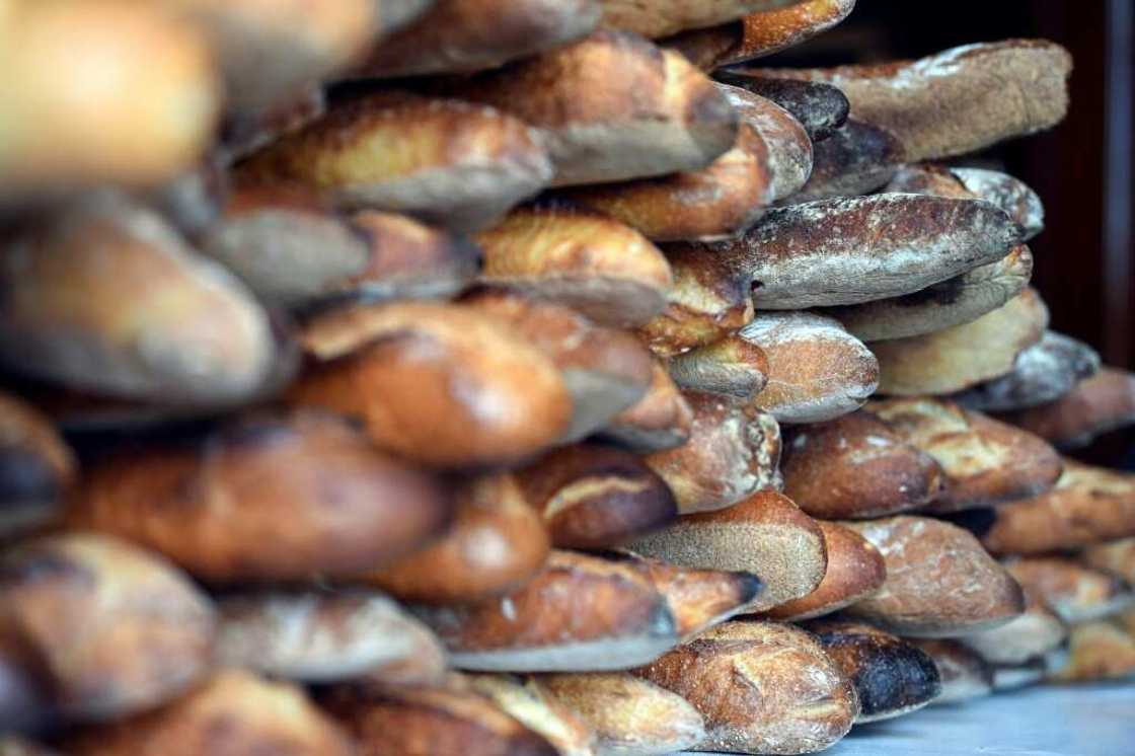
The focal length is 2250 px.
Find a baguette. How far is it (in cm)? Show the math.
Pixel: (270, 502)
Opposite edges: (78, 499), (446, 502)
Size in pixels = √((446 - 78)² + (502 - 499)²) = 368 px
Physical size ≈ 15.0 cm
Depth = focal length · physical size / size in pixels = 2250 · 15.0 / 368 = 91.7 cm
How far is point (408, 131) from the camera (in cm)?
104.9
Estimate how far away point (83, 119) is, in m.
0.804
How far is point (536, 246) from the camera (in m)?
1.143
